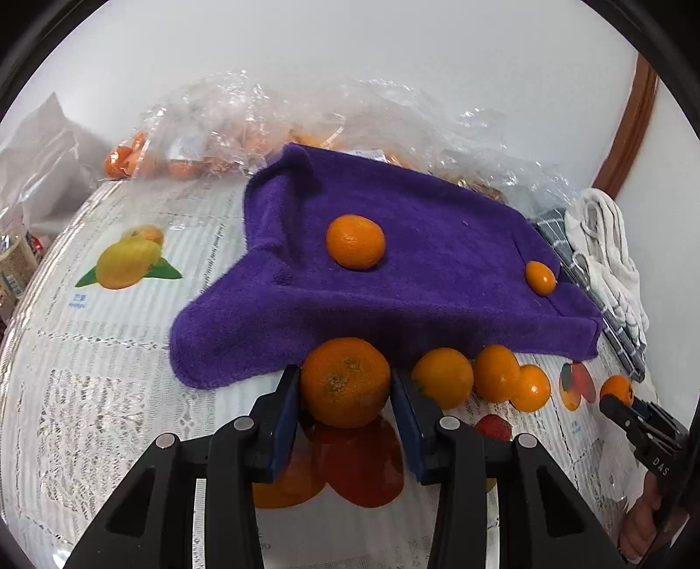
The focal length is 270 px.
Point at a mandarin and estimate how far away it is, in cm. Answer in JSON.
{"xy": [355, 242], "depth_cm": 16.7}
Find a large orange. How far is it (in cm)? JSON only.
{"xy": [346, 382], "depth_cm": 10.2}
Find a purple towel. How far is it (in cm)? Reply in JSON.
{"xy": [420, 280], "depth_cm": 19.6}
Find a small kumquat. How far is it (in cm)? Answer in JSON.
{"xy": [541, 278], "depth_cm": 23.1}
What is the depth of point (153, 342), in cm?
11.7
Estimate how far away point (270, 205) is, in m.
0.160
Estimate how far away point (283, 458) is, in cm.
7.3
